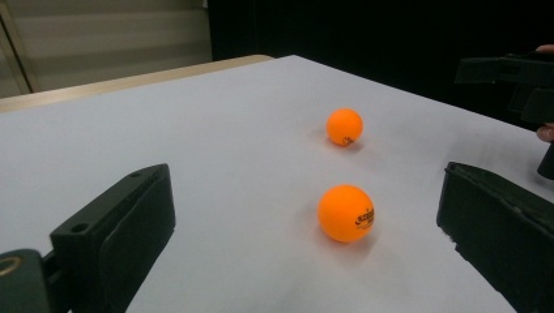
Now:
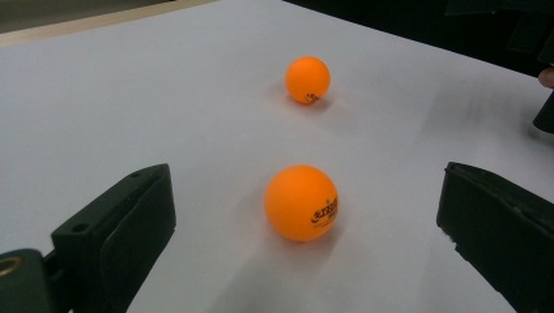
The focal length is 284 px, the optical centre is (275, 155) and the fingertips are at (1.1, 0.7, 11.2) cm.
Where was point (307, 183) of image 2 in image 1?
[352, 195]
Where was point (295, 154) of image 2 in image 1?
[336, 182]
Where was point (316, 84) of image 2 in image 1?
[352, 129]
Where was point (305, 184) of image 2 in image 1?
[350, 196]
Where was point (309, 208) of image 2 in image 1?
[354, 213]
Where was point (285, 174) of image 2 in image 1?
[335, 189]
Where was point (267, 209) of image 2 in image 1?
[320, 216]
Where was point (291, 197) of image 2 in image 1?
[341, 205]
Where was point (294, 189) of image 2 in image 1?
[343, 199]
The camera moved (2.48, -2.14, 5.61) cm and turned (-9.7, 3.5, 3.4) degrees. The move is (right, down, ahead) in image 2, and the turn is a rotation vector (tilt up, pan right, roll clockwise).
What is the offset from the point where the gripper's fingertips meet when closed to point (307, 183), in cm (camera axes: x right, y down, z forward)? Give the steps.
Match in image 1: (352, 195)
Lens distortion: small
With the camera's turn undone = (352, 195) rotated by (9.7, -3.5, -3.4) degrees = (334, 142)
Disparity in y = 142 - 183 = -41 px
Pixels from centre = 142 - 155 = -13 px
Depth = (focal length * move down - pixels from centre * move ahead) / disparity = (284 * (-2.14) - (-13) * 5.61) / (-41) = (-607.76 - (-72.93)) / (-41) = -534.83 / (-41) = 13.0 cm
Right of the camera = (x - centre x) * depth / focal length = (307 - 275) * 13.0 / 284 = 1.5 cm
Down from the camera = (y - centre y) * depth / focal length = (183 - 155) * 13.0 / 284 = 1.3 cm
Offset = (right, down, depth) - fingertips = (1.5, 1.3, 13.0) - (1.1, 0.7, 11.2) = (0.4, 0.6, 1.8) cm
Between the fingers? maybe
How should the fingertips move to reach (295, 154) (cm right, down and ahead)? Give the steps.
Match in image 1: (336, 182)
Lens distortion: small
With the camera's turn undone = (336, 182) rotated by (9.7, -3.5, -3.4) degrees = (318, 131)
Disparity in x = 318 - 295 = 23 px
Pixels from centre = 318 - 275 = 43 px
Depth = (focal length * move right - pixels from centre * move ahead) / disparity = (284 * 2.48 - 43 * 5.61) / 23 = (704.32 - 241.23) / 23 = 463.09 / 23 = 20.1 cm
Right of the camera = (x - centre x) * depth / focal length = (295 - 275) * 20.1 / 284 = 1.4 cm
Down from the camera = (y - centre y) * depth / focal length = (154 - 155) * 20.1 / 284 = -0.1 cm
Offset = (right, down, depth) - fingertips = (1.4, -0.1, 20.1) - (1.1, 0.7, 11.2) = (0.3, -0.8, 8.9) cm
Between the fingers? no
